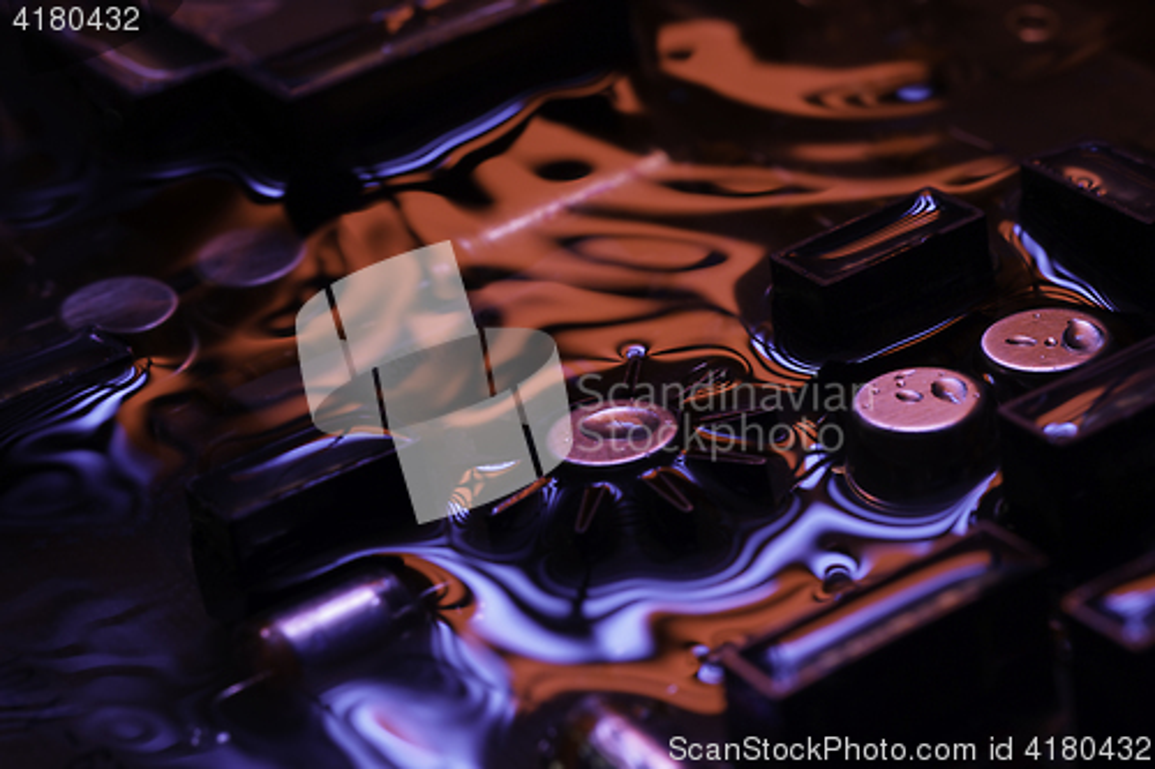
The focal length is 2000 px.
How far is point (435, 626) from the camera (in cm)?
10.3
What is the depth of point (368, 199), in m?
0.14
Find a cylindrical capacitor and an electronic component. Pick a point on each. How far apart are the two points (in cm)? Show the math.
Cylindrical capacitor: pixel (331, 622), depth ≈ 10.2 cm
Electronic component: pixel (906, 650), depth ≈ 9.1 cm
Difference across the image ≈ 2.7 cm
Depth difference = 10.2 - 9.1 = 1.1 cm
Total distance = √(difference across the image² + depth difference²) = √(2.7² + 1.1²) = 2.9 cm
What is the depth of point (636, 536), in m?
0.11
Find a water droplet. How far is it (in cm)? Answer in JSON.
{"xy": [622, 423], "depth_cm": 11.0}
